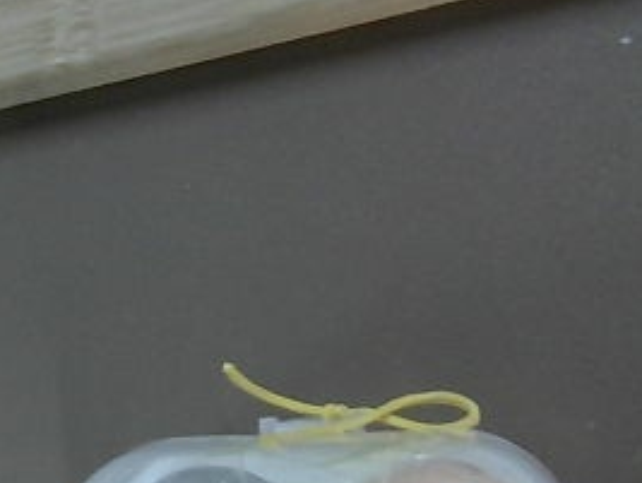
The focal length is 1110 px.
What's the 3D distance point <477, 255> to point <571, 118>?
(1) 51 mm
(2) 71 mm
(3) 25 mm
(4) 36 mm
(4) 36 mm
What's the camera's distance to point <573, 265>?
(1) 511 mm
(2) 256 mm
(2) 256 mm
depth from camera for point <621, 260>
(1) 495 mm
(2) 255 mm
(2) 255 mm
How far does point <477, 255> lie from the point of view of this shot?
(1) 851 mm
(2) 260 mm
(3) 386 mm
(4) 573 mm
(2) 260 mm
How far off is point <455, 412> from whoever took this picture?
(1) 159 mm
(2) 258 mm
(2) 258 mm
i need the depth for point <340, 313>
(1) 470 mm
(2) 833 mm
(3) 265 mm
(3) 265 mm
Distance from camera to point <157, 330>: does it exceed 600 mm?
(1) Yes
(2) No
(2) No
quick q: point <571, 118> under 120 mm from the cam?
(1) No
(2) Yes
(1) No
